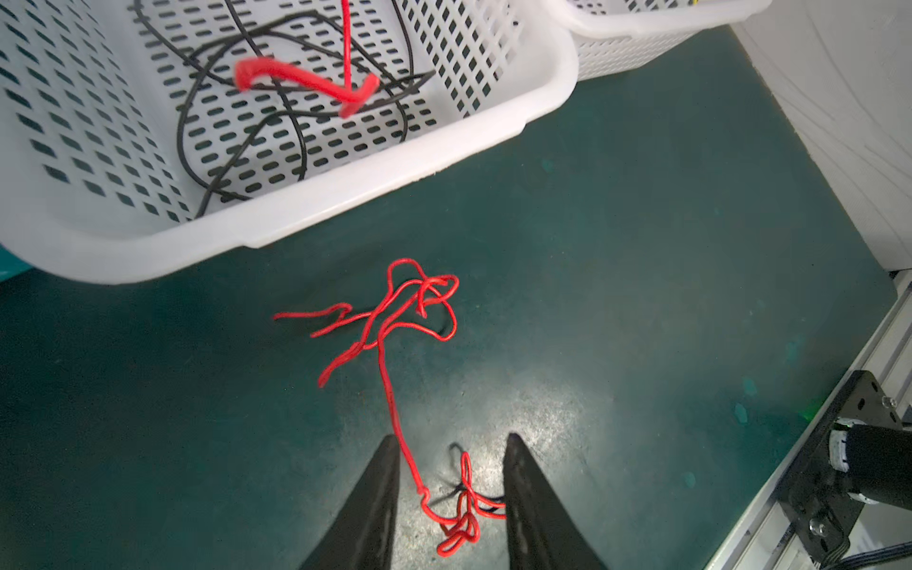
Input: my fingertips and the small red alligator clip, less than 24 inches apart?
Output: yes
